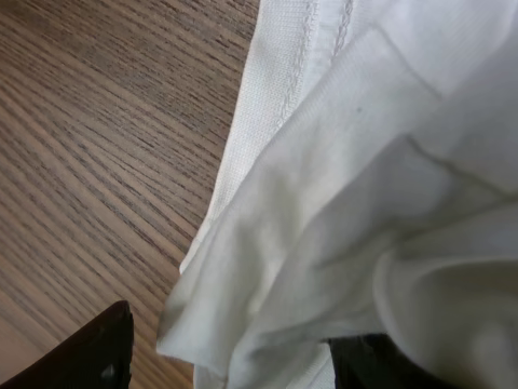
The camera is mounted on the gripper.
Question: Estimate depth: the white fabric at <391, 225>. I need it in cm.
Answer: 8.5 cm.

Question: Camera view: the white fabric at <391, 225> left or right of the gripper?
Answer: Right.

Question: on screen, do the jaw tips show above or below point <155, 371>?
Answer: Above.

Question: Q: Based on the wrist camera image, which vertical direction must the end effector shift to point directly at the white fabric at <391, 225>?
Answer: Up.

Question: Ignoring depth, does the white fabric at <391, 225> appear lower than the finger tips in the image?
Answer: No.

